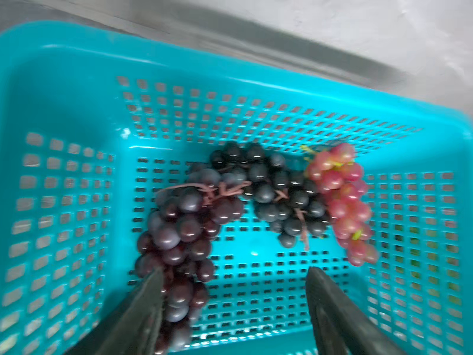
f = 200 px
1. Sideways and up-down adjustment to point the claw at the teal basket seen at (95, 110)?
Left: 3.8 inches, up: 2.4 inches
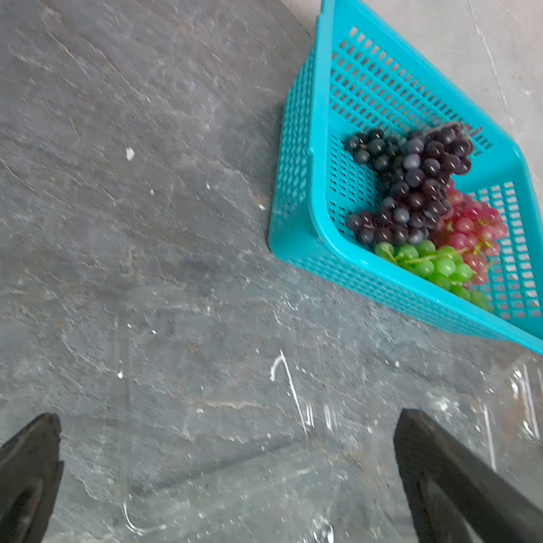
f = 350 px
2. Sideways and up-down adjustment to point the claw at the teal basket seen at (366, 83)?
Right: 6.0 inches, up: 2.5 inches
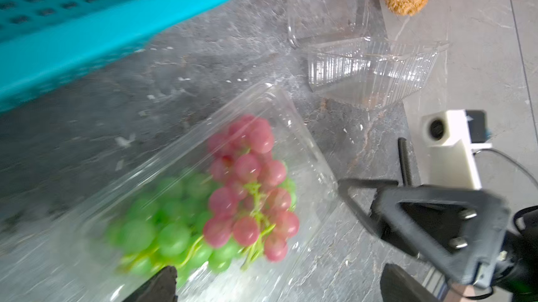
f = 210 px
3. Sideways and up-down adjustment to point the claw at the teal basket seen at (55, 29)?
Left: 3.1 inches, up: 3.7 inches
